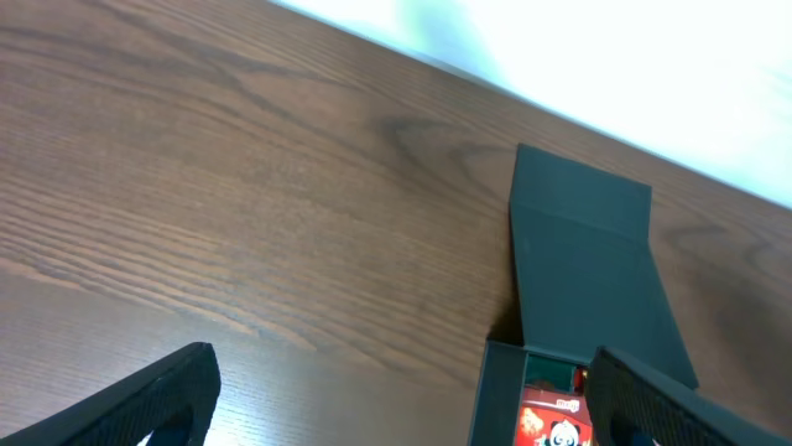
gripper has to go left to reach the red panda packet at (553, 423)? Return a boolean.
false
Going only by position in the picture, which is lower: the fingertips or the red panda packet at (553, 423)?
In the picture, the red panda packet at (553, 423) appears lower than the fingertips.
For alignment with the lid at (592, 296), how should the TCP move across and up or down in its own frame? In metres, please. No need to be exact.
Aligning the claw with the lid at (592, 296) in the end effector's frame takes 0.21 metres to the right and 0.19 metres down.
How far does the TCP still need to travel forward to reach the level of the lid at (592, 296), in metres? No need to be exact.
0.28 metres along the approach axis.
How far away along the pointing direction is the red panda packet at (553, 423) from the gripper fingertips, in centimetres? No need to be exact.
The red panda packet at (553, 423): 17 centimetres.
